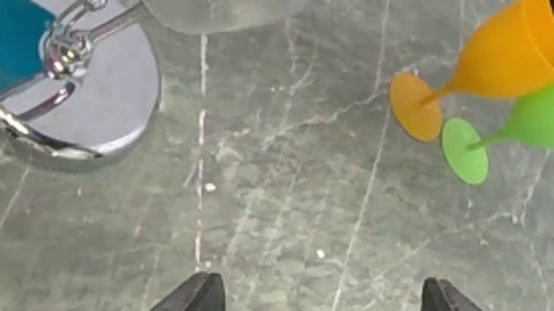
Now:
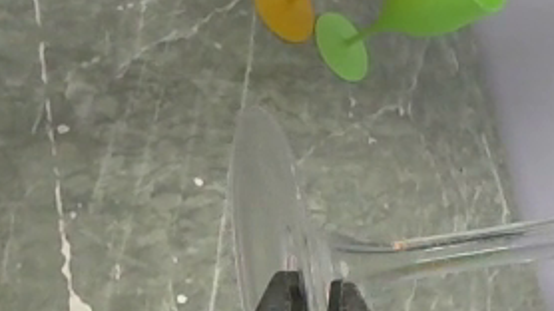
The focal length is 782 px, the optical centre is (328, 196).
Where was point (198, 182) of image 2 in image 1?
[320, 254]
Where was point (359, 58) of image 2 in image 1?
[480, 164]
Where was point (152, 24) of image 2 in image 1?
[298, 107]
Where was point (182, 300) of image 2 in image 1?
out of view
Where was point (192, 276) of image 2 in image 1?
out of view
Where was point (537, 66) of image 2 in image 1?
out of view
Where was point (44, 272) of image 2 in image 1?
hidden
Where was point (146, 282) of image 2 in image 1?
out of view
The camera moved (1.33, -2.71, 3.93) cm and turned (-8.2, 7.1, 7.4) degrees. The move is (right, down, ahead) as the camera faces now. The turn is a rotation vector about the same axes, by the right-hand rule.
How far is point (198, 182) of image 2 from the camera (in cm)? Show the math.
Same point in image 1: (320, 254)
Lens distortion: small
Corrected for the turn = (320, 254) rotated by (8.2, -7.1, -7.4) degrees = (223, 149)
Disparity in y = 149 - 182 = -33 px
Pixels from centre = 149 - 196 = -47 px
Depth = (focal length * move down - pixels from centre * move ahead) / disparity = (782 * (-2.71) - (-47) * 3.93) / (-33) = (-2119.22 - (-184.71)) / (-33) = -1934.51 / (-33) = 58.6 cm
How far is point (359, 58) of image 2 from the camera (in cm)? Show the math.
Same point in image 1: (480, 164)
Lens distortion: small
Corrected for the turn = (480, 164) rotated by (8.2, -7.1, -7.4) degrees = (371, 39)
Disparity in y = 39 - 58 = -19 px
Pixels from centre = 39 - 196 = -157 px
Depth = (focal length * move down - pixels from centre * move ahead) / disparity = (782 * (-2.71) - (-157) * 3.93) / (-19) = (-2119.22 - (-617.01)) / (-19) = -1502.21 / (-19) = 79.1 cm
